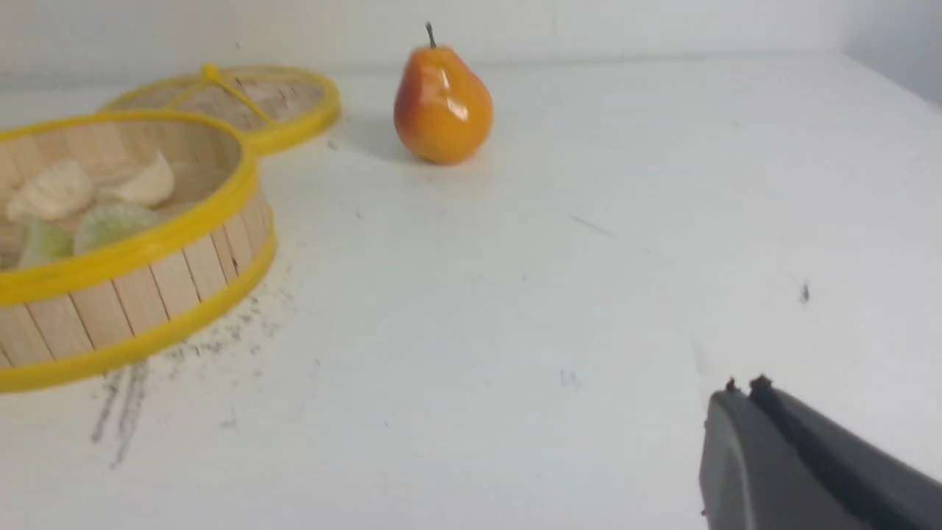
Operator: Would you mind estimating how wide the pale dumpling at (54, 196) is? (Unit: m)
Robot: 0.029 metres.
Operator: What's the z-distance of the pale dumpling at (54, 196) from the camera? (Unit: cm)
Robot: 42.0 centimetres.
